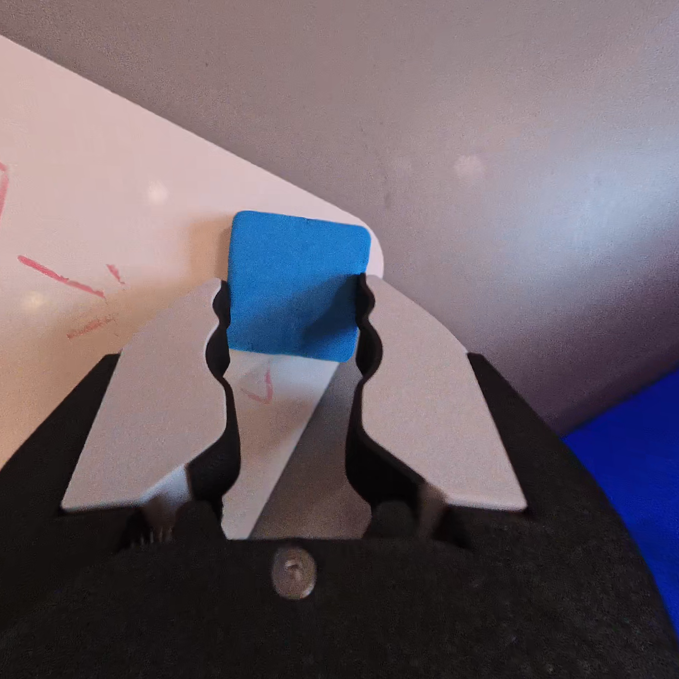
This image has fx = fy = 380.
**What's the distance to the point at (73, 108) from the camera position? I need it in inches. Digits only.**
4.9

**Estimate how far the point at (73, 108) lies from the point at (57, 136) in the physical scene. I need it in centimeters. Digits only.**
1.2

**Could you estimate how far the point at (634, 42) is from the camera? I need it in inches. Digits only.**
5.8

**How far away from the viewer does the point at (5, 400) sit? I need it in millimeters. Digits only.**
150

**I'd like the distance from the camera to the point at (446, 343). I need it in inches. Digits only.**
3.9

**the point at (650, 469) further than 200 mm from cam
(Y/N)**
N

